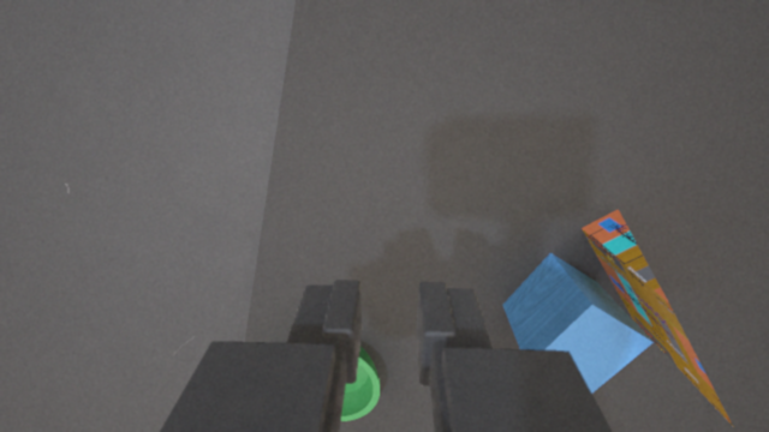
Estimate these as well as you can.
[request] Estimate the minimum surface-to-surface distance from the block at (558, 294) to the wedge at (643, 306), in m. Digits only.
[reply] 0.006
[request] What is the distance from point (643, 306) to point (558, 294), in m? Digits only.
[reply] 0.031
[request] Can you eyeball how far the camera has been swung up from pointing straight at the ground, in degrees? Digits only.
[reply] 21
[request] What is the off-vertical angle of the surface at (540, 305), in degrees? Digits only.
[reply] 0
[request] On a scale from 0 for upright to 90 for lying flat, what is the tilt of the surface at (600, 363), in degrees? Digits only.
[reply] 90
